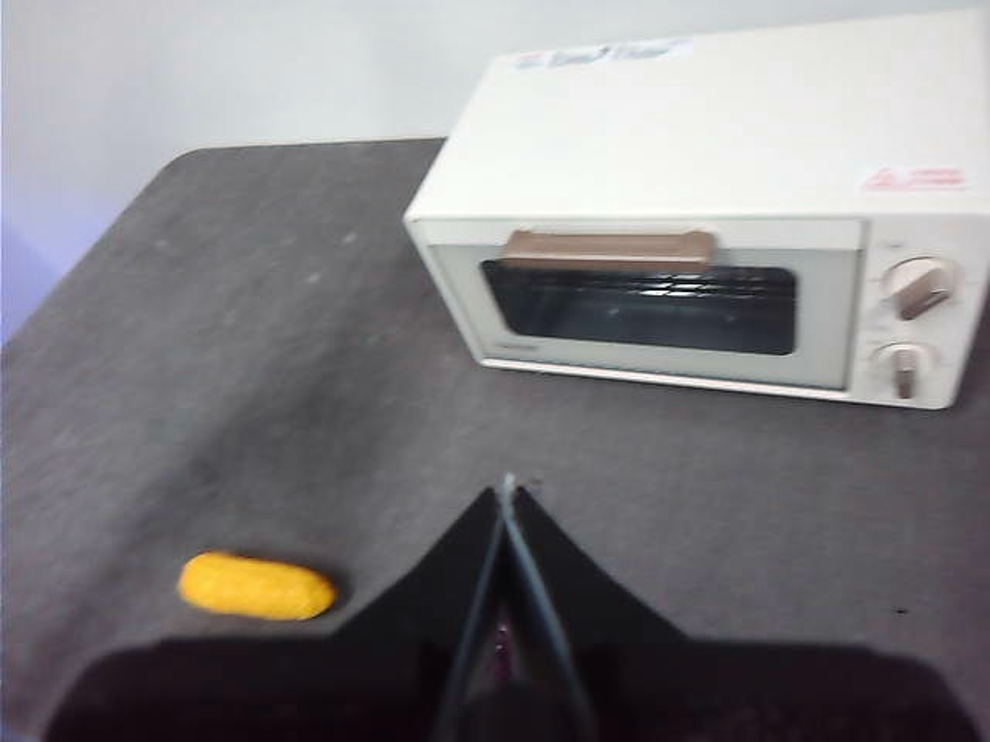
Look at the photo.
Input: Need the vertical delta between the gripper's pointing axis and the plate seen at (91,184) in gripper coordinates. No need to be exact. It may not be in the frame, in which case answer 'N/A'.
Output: N/A
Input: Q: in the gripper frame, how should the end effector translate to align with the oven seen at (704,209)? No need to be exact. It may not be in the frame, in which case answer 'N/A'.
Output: Right: 12 centimeters / up: 1 centimeter
